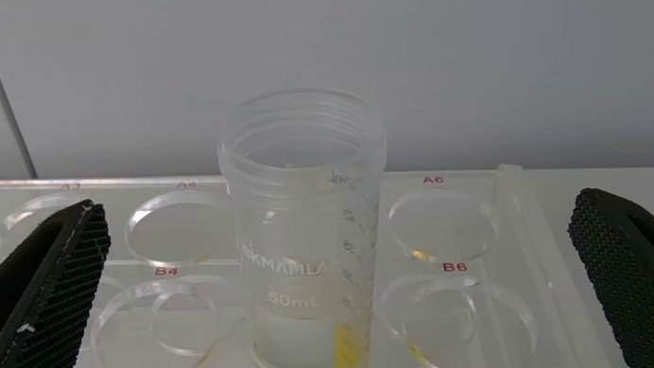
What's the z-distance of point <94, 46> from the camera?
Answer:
11 inches
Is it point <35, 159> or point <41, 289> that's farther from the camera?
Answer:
Point <35, 159>
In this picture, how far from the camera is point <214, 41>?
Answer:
11 inches
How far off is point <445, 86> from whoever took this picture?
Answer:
12 inches
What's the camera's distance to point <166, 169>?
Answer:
13 inches
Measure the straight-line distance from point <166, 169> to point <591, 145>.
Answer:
9 inches
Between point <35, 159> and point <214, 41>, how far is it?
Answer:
5 inches
